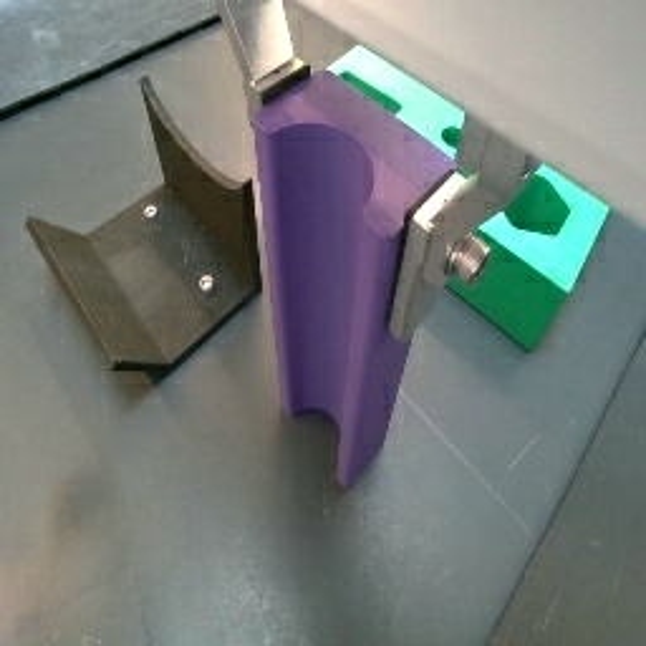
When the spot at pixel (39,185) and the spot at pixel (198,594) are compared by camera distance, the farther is the spot at pixel (39,185).
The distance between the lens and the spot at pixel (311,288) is 7.1 in.
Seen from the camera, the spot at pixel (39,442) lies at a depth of 9.1 in.
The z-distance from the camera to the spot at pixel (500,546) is 8.4 in.
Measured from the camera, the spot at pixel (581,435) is 9.7 in away.
